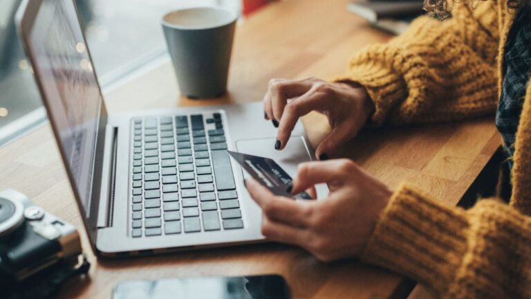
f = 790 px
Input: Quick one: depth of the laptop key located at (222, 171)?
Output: The laptop key located at (222, 171) sits about 5.1 ft away.
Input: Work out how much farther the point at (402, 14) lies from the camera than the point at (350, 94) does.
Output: Roughly 1.7 ft.
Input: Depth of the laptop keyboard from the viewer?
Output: It's 5.1 ft away.
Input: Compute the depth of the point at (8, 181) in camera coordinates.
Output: It's 5.2 ft away.
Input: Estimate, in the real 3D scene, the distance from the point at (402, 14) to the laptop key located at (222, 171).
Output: Somewhere around 3.1 ft.
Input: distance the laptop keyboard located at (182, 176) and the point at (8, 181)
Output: I get 1.2 ft.
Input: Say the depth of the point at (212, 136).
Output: Estimated at 5.6 ft.
